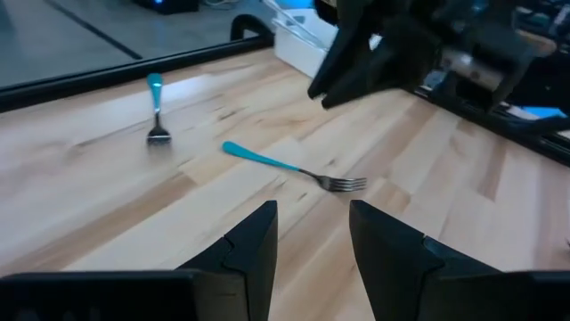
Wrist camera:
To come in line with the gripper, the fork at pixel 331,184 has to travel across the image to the left.
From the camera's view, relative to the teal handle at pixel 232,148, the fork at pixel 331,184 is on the right.
